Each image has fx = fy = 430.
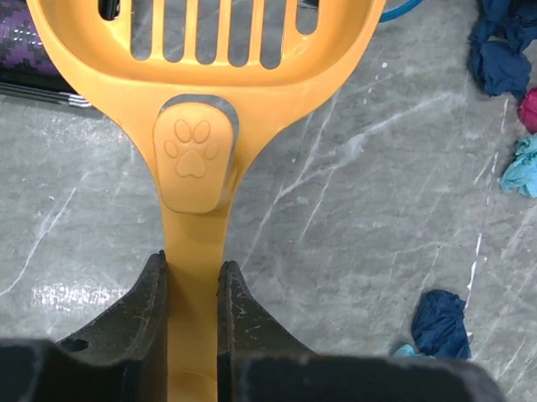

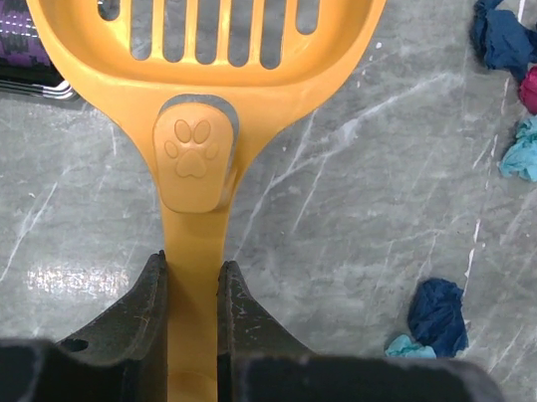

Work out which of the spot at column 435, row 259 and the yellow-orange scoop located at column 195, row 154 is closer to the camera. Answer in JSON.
{"result": "yellow-orange scoop located at column 195, row 154"}
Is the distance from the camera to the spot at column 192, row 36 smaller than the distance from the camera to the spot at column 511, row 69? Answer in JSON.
{"result": true}
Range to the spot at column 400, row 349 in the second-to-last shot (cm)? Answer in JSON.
{"result_cm": 33.6}
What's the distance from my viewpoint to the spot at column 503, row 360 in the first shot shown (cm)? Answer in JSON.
{"result_cm": 35.9}
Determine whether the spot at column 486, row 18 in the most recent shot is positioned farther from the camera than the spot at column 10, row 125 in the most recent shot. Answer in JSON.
{"result": true}
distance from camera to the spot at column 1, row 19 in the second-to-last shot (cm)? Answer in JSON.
{"result_cm": 22.2}
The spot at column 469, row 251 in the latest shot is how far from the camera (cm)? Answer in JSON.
{"result_cm": 33.8}
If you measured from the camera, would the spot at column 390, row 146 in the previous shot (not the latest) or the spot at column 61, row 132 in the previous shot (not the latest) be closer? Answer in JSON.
{"result": "spot at column 61, row 132 in the previous shot (not the latest)"}
